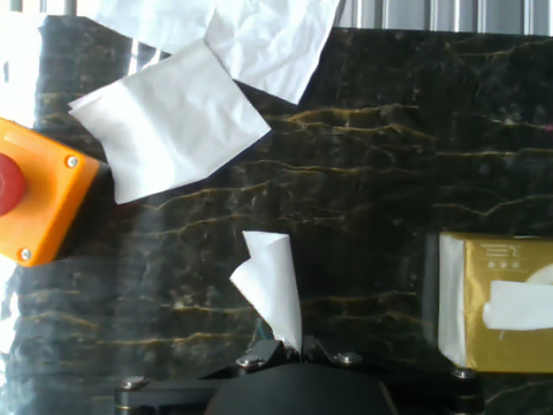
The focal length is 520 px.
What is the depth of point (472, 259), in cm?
35.9
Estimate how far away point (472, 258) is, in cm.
35.9
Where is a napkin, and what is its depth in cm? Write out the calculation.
Location: (173, 120)
Edges: (106, 156), (239, 90)
Size in the image = sqrt((239 - 106)**2 + (156 - 90)**2) = 148 px
Actual size ~ 11.1 cm
Distance from the camera = focal length * actual size / size in the image = 520 * 11.1 / 148 = 39.0 cm
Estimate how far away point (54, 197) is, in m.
0.325
